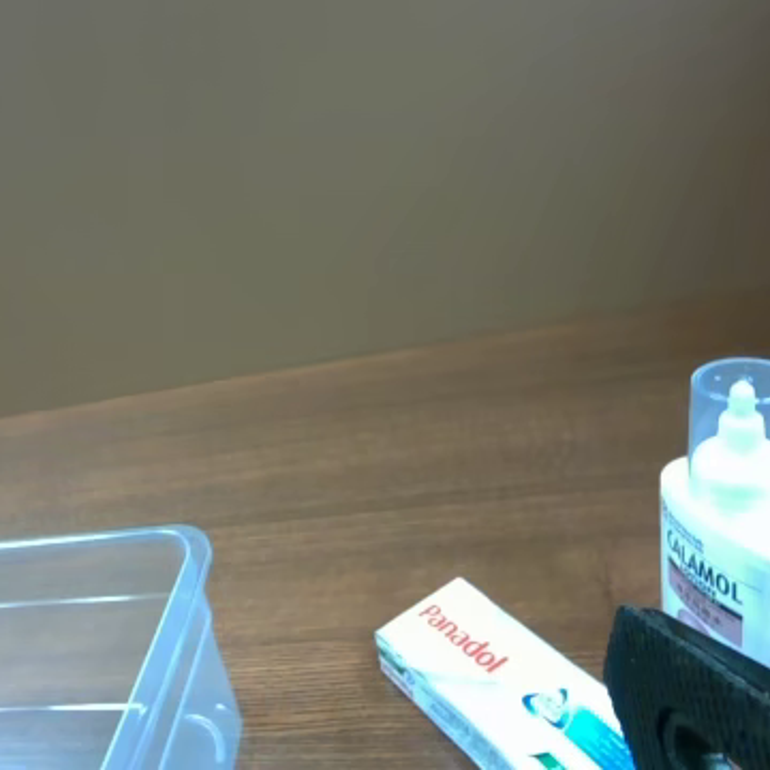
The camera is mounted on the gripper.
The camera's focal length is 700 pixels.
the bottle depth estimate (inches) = 8
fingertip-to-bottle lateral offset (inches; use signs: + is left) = -6
